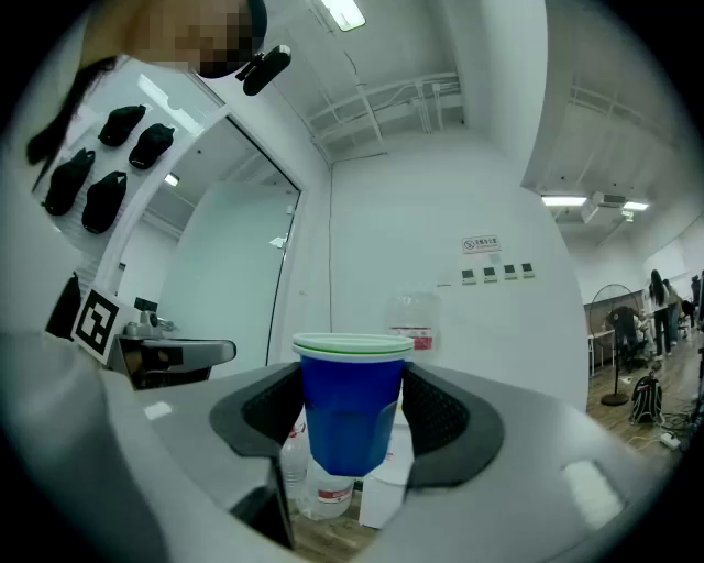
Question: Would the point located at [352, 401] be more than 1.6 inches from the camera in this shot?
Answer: yes

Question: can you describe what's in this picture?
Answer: a gripper holds a blue cup with pale rims at the top, in a white-walled room with black caps hanging on the left and people in the background on the right.

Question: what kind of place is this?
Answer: it's an indoor workspace with white walls and a wood-look floor.

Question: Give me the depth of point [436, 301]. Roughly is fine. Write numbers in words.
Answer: twenty-nine inches

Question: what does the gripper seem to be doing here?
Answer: holding or moving a cup

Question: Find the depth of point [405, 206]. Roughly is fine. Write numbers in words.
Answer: forty-eight inches

